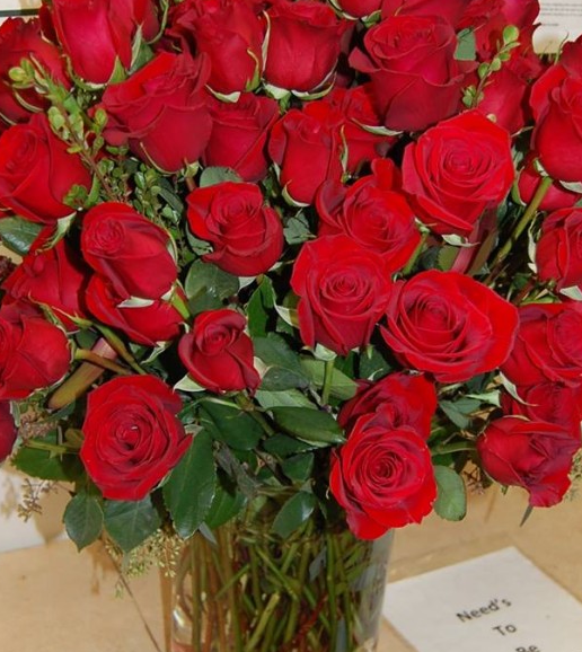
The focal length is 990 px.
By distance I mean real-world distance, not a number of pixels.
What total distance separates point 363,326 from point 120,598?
0.61 meters

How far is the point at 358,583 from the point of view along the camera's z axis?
2.55 feet

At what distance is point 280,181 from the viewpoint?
61 centimetres

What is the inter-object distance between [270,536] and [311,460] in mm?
96

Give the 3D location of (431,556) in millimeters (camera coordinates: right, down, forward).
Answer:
(160, 263, 1133)

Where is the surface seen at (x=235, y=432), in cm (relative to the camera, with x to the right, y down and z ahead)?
(-3, 7, 62)

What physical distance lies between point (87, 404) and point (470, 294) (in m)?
0.24

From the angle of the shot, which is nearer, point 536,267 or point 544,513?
point 536,267

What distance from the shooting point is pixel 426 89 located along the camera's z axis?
587 mm

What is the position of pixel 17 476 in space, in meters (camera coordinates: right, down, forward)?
(-0.31, 0.17, 1.11)

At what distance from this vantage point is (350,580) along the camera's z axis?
765mm

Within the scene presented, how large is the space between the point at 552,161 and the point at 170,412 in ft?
0.90

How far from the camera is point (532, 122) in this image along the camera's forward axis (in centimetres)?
66

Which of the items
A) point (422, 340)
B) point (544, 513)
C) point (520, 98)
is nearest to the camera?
point (422, 340)

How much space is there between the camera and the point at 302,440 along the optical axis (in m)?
0.63

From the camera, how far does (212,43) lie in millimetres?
573

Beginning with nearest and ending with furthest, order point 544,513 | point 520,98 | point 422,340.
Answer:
point 422,340
point 520,98
point 544,513

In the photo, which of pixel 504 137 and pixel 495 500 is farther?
pixel 495 500

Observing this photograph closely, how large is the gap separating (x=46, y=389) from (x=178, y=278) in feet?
0.38

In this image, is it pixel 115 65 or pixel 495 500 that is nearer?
pixel 115 65

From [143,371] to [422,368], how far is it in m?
0.19

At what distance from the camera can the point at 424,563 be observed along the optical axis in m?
1.12

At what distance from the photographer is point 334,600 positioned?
2.47ft
